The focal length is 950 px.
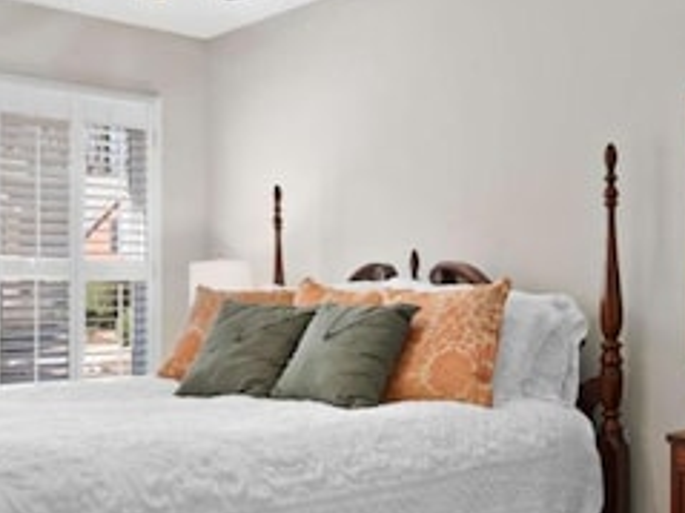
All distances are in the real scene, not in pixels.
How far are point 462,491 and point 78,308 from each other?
8.42 ft

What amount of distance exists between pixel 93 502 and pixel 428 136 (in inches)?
100

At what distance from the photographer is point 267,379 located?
3.11 meters

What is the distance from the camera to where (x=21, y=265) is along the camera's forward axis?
4327 mm

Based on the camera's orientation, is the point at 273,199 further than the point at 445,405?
Yes

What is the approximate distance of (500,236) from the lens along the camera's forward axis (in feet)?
12.2

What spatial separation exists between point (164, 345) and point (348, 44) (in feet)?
5.87

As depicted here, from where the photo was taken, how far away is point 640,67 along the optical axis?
3.32 meters

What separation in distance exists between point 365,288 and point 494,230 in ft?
1.82

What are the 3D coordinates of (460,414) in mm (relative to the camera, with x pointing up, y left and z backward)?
(-461, -334, -2773)

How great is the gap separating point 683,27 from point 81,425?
230 cm

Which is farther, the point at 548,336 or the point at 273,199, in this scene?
the point at 273,199

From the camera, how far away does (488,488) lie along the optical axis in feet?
8.78

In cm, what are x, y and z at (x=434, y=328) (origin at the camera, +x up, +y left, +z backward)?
(-24, -29, -312)

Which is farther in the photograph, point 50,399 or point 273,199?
point 273,199

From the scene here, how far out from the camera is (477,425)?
8.98 feet

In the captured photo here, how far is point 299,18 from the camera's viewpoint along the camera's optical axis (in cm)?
459

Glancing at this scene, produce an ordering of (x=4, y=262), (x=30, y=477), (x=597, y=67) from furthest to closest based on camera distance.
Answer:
(x=4, y=262) → (x=597, y=67) → (x=30, y=477)

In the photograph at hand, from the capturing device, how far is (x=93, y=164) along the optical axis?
15.3ft

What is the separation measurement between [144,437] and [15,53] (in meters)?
2.87

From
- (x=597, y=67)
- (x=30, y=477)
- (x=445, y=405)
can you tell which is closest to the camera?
(x=30, y=477)

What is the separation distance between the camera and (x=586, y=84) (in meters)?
3.47

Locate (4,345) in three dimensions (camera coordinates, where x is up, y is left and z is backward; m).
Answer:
(-0.41, 1.57, -4.27)
